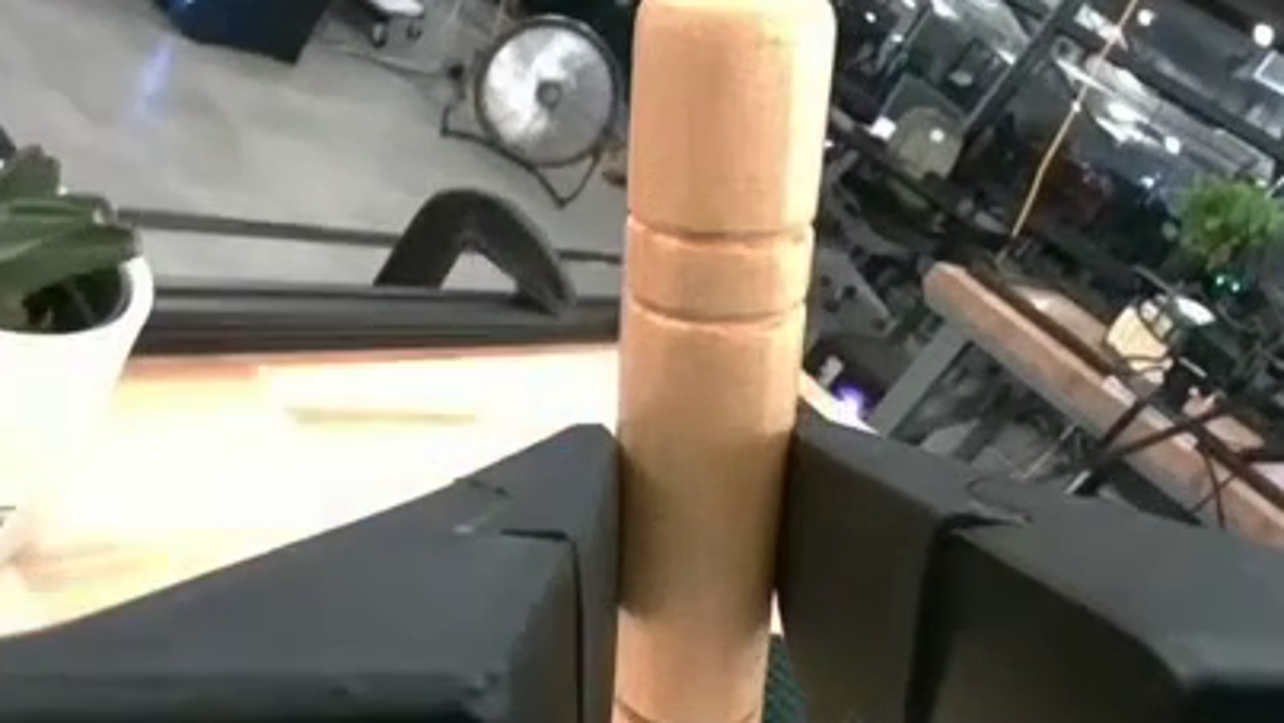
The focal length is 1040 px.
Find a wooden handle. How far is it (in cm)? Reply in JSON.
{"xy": [728, 36], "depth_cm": 8.6}
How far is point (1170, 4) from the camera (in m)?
4.180
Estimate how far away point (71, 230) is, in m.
0.229
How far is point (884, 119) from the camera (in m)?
4.603
